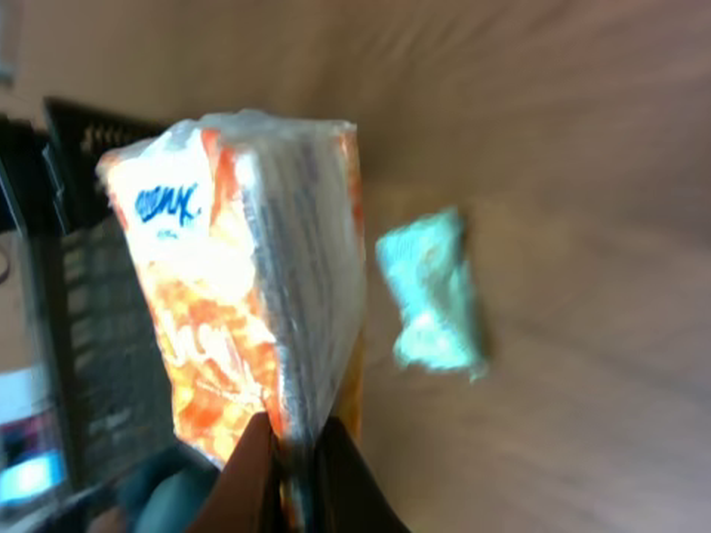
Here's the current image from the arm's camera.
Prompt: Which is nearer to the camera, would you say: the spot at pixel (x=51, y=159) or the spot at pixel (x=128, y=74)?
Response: The spot at pixel (x=51, y=159).

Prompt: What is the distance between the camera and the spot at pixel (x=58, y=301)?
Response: About 16.7 inches.

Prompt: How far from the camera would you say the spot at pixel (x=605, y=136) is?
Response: About 11.0 inches.

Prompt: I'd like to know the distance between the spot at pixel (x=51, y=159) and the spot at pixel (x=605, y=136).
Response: About 11.6 inches.

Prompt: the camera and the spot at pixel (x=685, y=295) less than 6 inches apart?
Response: No.

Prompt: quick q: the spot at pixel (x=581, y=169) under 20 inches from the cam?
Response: Yes.

